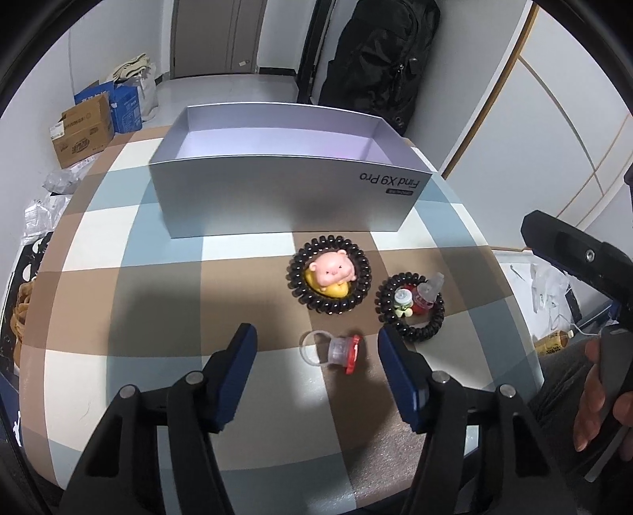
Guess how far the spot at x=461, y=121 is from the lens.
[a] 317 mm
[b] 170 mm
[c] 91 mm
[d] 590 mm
[a]
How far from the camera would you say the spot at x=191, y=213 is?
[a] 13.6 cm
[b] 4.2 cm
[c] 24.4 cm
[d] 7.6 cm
[a]
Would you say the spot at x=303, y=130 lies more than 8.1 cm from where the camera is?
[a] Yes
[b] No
[a]
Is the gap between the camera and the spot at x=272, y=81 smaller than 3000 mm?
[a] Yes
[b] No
[a]
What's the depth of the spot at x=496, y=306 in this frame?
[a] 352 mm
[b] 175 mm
[b]
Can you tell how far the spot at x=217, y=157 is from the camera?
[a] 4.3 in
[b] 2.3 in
[a]
